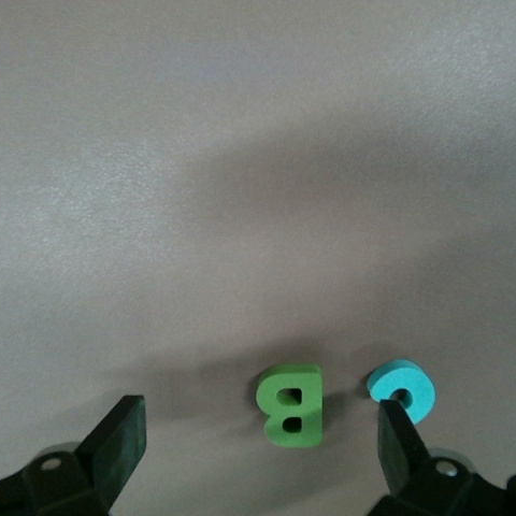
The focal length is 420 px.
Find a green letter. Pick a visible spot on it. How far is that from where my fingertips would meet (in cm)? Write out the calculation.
Where the fingertips would meet: pixel (262, 420), depth ~ 16.4 cm
Green letter: pixel (290, 387), depth ~ 16.3 cm
Ahead = object depth - fingertip depth = 16.3 - 16.4 = -0.1 cm
Right of the fingertips ~ 1.1 cm
Down from the fingertips ~ -1.3 cm
Straight-line distance = sqrt(ahead**2 + right**2 + down**2) = sqrt((-0.1)**2 + 1.1**2 + (-1.3)**2) = 1.7 cm
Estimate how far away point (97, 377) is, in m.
0.16
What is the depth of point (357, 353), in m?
0.16
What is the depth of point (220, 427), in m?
0.17
